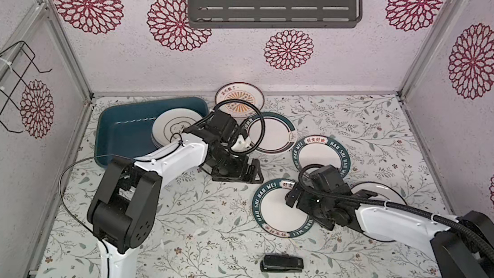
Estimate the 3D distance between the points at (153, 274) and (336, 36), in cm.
91.0
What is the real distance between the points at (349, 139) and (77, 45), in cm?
96.1
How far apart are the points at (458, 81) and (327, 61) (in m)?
0.402
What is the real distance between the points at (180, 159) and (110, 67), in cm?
70.8
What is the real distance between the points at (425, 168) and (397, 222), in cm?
58.1
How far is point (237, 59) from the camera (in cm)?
118.0
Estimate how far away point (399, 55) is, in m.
1.171
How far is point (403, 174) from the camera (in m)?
1.028
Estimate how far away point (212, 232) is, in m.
0.910
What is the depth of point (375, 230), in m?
0.619
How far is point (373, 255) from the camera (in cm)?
86.7
